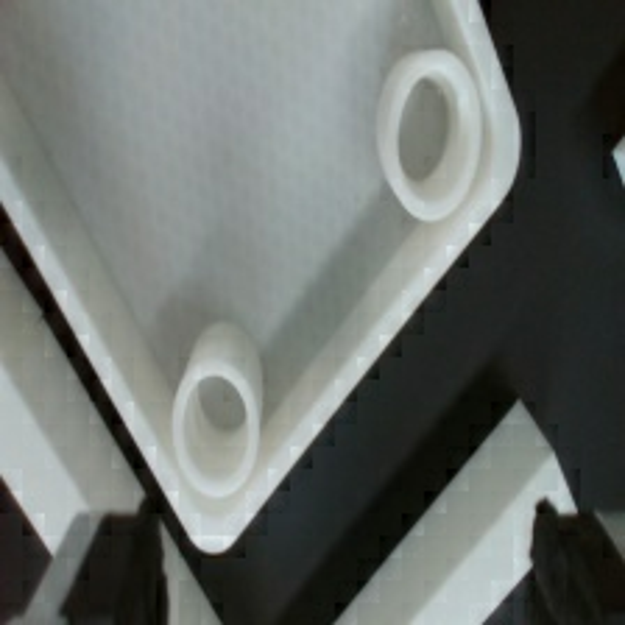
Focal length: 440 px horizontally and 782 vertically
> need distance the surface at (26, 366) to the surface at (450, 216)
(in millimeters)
Straight line: 163 mm.
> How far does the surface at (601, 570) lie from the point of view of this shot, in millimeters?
Around 71 mm.
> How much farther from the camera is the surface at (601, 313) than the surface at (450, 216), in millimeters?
It's 39 mm farther away.
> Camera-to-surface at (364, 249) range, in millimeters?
The camera is 190 mm from the surface at (364, 249).
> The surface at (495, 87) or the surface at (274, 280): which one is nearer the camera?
The surface at (495, 87), it seems.
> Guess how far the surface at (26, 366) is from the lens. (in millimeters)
168 mm.
